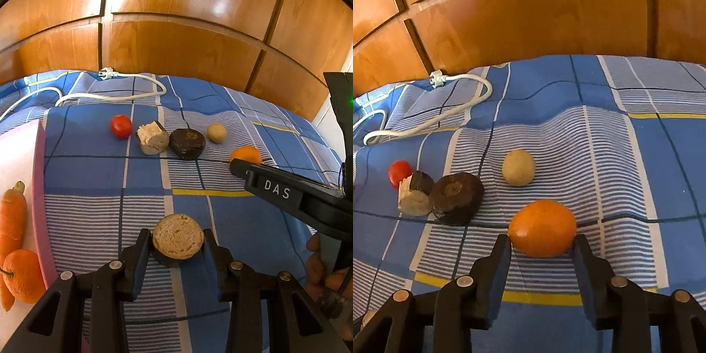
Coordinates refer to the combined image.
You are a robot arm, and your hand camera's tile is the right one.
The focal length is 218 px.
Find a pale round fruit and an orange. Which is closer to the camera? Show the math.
Pale round fruit: pixel (518, 167), depth ~ 15.0 cm
Orange: pixel (542, 227), depth ~ 10.8 cm
Comparison: 10.8 < 15.0
Closer to the camera: orange
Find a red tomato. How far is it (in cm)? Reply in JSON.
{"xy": [400, 173], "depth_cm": 17.3}
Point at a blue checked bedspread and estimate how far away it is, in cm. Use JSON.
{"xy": [705, 183], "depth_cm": 13.0}
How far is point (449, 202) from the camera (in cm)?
14.0
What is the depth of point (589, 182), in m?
0.137
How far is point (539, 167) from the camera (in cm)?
16.5
